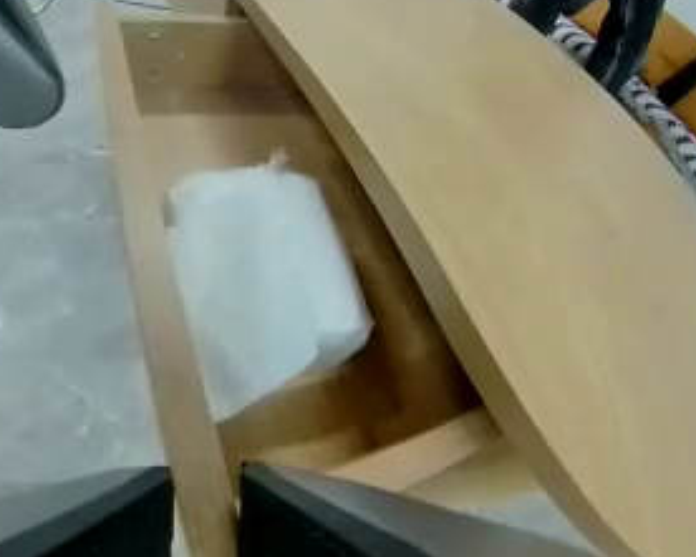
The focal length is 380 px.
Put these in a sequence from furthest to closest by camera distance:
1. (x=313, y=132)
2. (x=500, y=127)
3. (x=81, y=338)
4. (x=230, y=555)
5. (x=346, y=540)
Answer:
1. (x=81, y=338)
2. (x=313, y=132)
3. (x=500, y=127)
4. (x=230, y=555)
5. (x=346, y=540)

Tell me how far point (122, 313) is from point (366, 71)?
524 mm

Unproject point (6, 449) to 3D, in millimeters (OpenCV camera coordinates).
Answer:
(-461, 256, 364)

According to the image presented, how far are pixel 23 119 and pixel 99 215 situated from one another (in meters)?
0.629

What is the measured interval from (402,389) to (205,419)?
134mm

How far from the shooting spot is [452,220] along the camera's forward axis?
17.5 centimetres

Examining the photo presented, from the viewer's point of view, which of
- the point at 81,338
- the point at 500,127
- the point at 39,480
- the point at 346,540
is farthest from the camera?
the point at 81,338

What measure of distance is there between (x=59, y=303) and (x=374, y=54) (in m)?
0.577

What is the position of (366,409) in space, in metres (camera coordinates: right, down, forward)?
(0.012, 0.070, 0.207)

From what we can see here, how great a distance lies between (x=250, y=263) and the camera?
0.155 meters

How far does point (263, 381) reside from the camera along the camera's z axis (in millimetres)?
136

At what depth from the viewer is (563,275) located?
0.192 m

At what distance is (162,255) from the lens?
125mm

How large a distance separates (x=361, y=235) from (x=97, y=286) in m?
0.501

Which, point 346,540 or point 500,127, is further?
point 500,127

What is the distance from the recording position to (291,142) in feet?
0.977

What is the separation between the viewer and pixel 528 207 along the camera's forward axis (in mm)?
211

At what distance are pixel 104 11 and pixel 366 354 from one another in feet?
0.977

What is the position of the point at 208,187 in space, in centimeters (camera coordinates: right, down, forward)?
(-6.6, -4.5, 17.3)

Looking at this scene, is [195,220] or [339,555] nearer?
[339,555]

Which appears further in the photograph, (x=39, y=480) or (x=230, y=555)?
(x=39, y=480)

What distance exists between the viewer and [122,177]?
132mm

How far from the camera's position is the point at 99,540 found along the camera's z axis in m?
0.058
